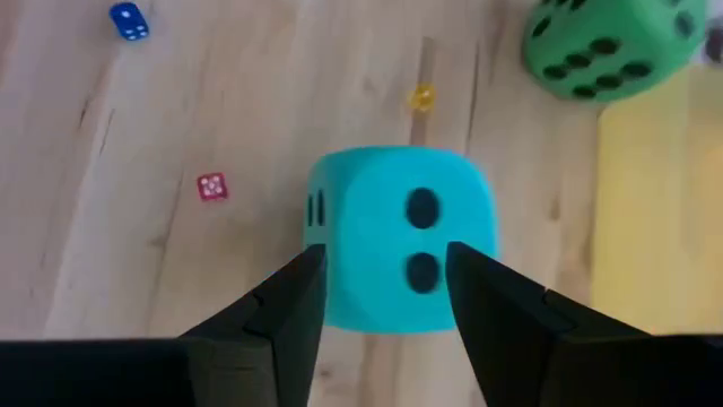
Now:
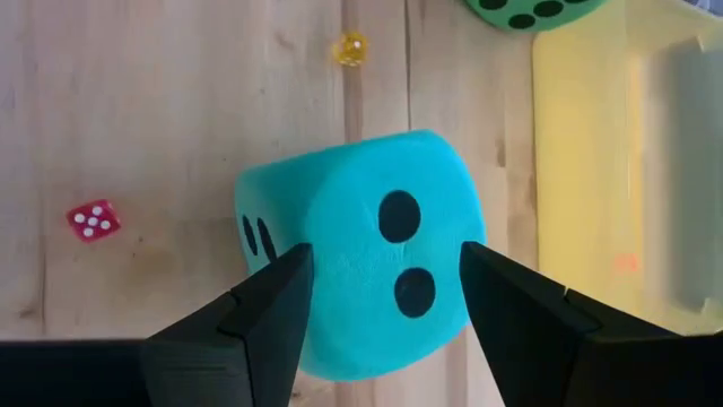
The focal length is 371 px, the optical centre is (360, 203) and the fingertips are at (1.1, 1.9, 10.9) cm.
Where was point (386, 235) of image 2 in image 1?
[407, 220]
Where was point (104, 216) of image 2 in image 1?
[219, 183]
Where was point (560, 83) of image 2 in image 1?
[623, 149]
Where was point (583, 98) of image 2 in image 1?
[644, 167]
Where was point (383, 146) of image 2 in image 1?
[417, 152]
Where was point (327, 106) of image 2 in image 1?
[394, 137]
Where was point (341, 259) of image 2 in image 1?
[367, 229]
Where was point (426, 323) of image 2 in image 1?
[429, 302]
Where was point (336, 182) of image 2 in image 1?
[376, 171]
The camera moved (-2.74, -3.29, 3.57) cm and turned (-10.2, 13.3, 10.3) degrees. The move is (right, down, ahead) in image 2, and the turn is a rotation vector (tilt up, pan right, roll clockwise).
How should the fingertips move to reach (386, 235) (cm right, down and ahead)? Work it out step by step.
Same point in image 1: (407, 220)
Lens distortion: small
Corrected for the turn = (407, 220) rotated by (10.2, -13.3, -10.3) degrees = (317, 153)
Disparity in y = 153 - 235 = -82 px
Pixels from centre = 153 - 203 = -50 px
Depth = (focal length * move down - pixels from centre * move ahead) / disparity = (371 * (-3.29) - (-50) * 3.57) / (-82) = (-1220.59 - (-178.5)) / (-82) = -1042.09 / (-82) = 12.7 cm
Right of the camera = (x - centre x) * depth / focal length = (386 - 360) * 12.7 / 371 = 0.9 cm
Down from the camera = (y - centre y) * depth / focal length = (235 - 203) * 12.7 / 371 = 1.1 cm
From the fingertips = (right, down, depth) - fingertips = (0.9, 1.1, 12.7) - (1.1, 1.9, 10.9) = (-0.2, -0.8, 1.8) cm
If I closed now, would that point be between the fingertips? no
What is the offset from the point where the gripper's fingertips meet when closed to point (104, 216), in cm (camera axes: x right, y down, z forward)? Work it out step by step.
Same point in image 1: (219, 183)
Lens distortion: small
Corrected for the turn = (219, 183) rotated by (10.2, -13.3, -10.3) degrees = (96, 147)
Disparity in y = 147 - 216 = -69 px
Pixels from centre = 147 - 203 = -56 px
Depth = (focal length * move down - pixels from centre * move ahead) / disparity = (371 * (-3.29) - (-56) * 3.57) / (-69) = (-1220.59 - (-199.92)) / (-69) = -1020.67 / (-69) = 14.8 cm
Right of the camera = (x - centre x) * depth / focal length = (104 - 360) * 14.8 / 371 = -10.2 cm
Down from the camera = (y - centre y) * depth / focal length = (216 - 203) * 14.8 / 371 = 0.5 cm
From the fingertips = (right, down, depth) - fingertips = (-10.2, 0.5, 14.8) - (1.1, 1.9, 10.9) = (-11.3, -1.4, 3.9) cm
If I closed now, would that point be between the fingertips? no
